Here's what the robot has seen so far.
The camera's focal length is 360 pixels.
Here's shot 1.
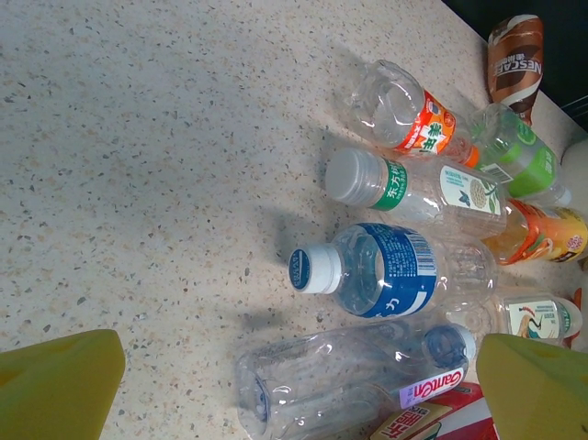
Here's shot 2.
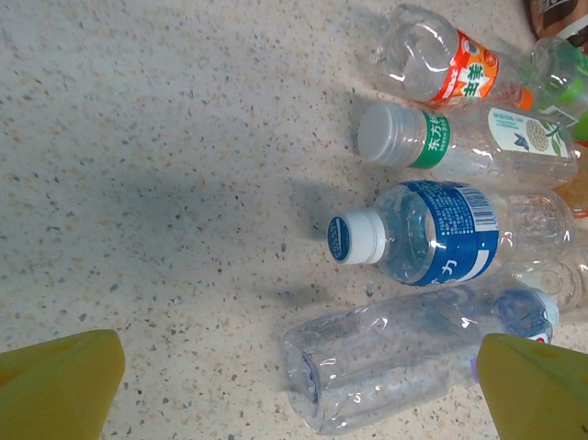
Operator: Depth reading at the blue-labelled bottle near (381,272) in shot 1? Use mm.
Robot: approximately 214 mm
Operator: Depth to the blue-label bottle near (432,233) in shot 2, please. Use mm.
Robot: approximately 187 mm
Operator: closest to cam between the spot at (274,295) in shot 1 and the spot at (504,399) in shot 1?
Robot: the spot at (504,399) in shot 1
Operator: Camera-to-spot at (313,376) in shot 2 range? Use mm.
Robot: approximately 168 mm
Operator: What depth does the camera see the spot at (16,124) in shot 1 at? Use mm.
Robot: approximately 186 mm
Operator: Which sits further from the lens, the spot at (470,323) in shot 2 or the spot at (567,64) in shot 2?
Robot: the spot at (567,64) in shot 2
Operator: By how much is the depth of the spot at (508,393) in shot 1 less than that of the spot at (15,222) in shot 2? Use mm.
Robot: 91 mm
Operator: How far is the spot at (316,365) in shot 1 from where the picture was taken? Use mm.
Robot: approximately 207 mm
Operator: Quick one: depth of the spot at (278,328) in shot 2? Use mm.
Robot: approximately 203 mm
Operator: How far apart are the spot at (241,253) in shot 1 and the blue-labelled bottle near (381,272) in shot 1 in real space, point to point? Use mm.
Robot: approximately 90 mm
